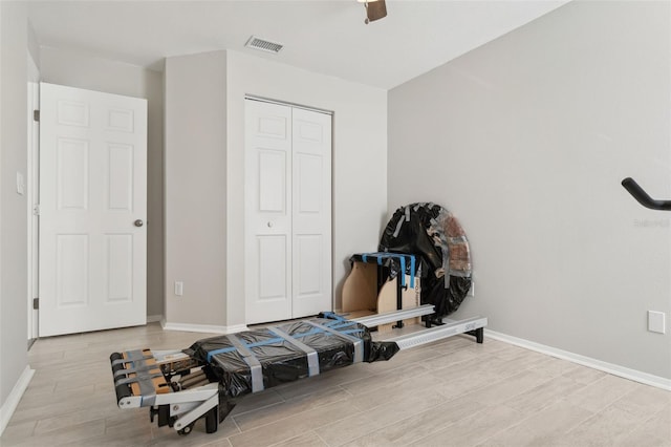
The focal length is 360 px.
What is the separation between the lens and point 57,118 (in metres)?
3.11

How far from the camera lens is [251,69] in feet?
11.2

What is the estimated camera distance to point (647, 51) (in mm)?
2238

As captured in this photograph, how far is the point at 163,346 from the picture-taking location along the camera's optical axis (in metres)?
2.85

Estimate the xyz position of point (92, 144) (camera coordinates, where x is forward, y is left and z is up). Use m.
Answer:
(3.24, 2.16, 0.70)

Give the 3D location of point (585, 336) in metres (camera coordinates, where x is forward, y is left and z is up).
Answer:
(2.51, -1.73, -0.78)

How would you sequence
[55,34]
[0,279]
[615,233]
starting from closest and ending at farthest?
[0,279], [615,233], [55,34]

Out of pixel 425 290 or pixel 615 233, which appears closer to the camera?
pixel 615 233

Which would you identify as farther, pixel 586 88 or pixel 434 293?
pixel 434 293

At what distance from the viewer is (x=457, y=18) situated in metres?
2.78

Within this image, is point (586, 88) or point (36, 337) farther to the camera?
point (36, 337)

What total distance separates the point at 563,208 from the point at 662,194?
553 mm

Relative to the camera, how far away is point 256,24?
2.89 metres

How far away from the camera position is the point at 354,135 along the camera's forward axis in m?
4.09

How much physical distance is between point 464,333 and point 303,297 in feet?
5.29

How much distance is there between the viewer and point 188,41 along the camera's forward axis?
10.2 ft

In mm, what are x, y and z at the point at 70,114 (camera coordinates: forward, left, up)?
(3158, 2295, 941)

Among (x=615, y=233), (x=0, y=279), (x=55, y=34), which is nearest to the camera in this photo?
(x=0, y=279)

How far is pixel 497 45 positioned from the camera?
121 inches

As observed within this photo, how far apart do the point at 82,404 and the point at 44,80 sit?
2868 millimetres

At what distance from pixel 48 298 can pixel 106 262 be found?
0.50 meters

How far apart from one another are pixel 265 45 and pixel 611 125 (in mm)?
2732

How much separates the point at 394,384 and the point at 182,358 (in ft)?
4.04
